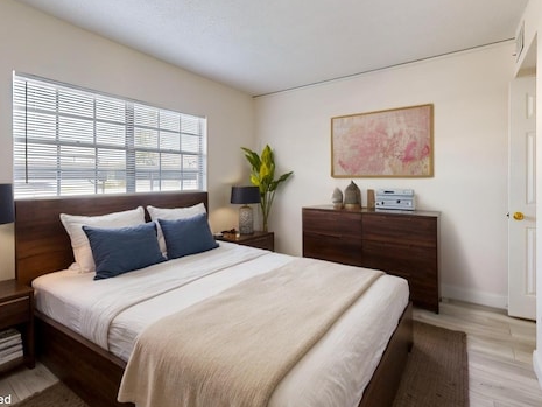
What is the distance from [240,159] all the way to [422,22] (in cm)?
275

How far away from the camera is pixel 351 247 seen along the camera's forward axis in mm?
3346

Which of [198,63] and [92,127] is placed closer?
[92,127]

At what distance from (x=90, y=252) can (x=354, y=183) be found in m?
2.90

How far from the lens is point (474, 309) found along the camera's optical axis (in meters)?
2.96

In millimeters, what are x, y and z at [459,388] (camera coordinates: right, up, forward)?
(1176, -1152, 1835)

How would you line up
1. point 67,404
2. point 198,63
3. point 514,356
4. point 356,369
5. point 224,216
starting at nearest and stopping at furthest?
point 356,369 → point 67,404 → point 514,356 → point 198,63 → point 224,216

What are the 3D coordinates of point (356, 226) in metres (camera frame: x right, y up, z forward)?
(0.94, -0.26, 3.30)

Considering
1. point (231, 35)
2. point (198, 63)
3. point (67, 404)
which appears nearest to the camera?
point (67, 404)

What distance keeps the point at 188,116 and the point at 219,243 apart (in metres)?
1.66

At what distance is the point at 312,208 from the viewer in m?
3.63

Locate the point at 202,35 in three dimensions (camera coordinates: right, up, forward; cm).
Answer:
(-63, 154, 278)

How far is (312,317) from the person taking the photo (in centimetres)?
153

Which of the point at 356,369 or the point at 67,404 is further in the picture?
the point at 67,404

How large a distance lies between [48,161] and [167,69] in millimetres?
1599

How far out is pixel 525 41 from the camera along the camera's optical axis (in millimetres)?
2261

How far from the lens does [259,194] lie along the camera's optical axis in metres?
4.22

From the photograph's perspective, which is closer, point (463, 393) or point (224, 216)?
point (463, 393)

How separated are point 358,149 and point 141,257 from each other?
2743mm

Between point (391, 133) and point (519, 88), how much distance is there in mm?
1201

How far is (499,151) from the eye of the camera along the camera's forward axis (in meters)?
2.92

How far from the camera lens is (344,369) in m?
1.19

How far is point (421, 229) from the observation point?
290 cm
